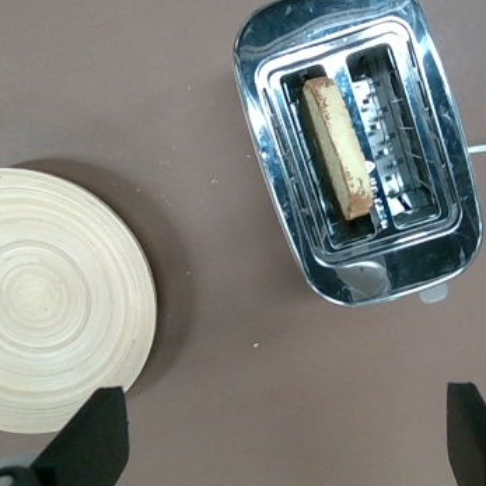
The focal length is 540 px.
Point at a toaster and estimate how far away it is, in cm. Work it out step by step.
Pixel: (394, 269)
Endpoints: (264, 179), (457, 115)
Span in pixels = sqrt((457 - 264)^2 + (179 - 115)^2) = 203 px
Actual span: about 15.4 cm
Distance = focal length * actual span / span in pixels = 540 * 15.4 / 203 = 41.0 cm
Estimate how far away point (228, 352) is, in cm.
62.9
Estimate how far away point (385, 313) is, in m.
0.615
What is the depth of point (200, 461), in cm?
65.1
